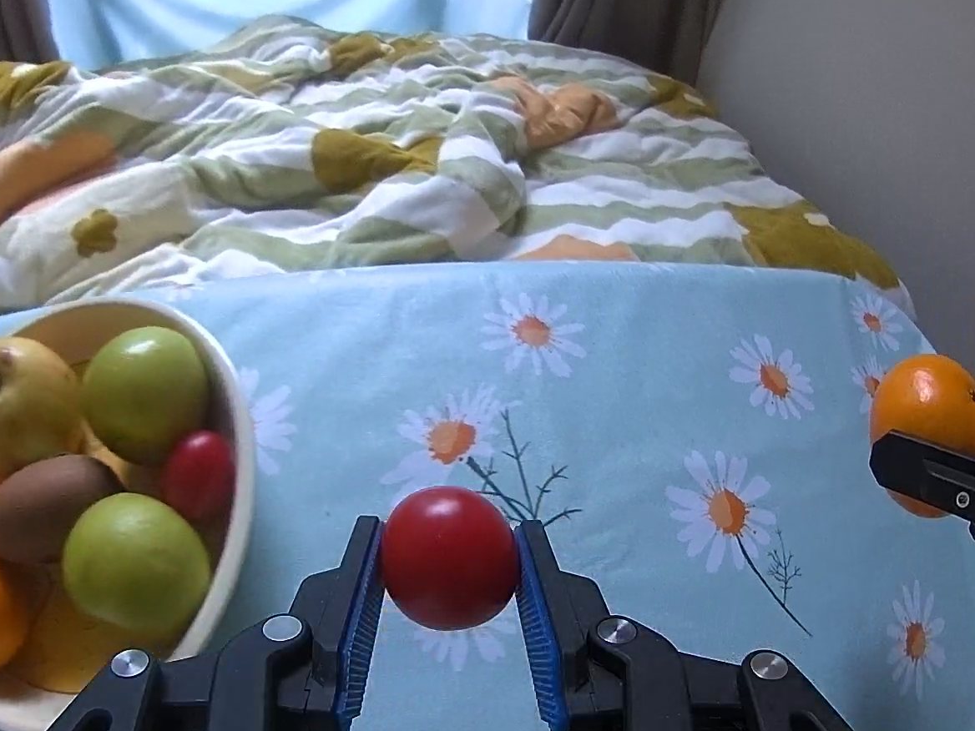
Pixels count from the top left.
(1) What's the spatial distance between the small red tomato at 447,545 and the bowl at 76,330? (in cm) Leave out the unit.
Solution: 22.5
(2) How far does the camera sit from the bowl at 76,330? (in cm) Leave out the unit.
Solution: 20.8
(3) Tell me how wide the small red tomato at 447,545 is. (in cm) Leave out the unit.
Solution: 3.0
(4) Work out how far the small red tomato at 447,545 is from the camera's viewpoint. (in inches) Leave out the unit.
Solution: 4.1
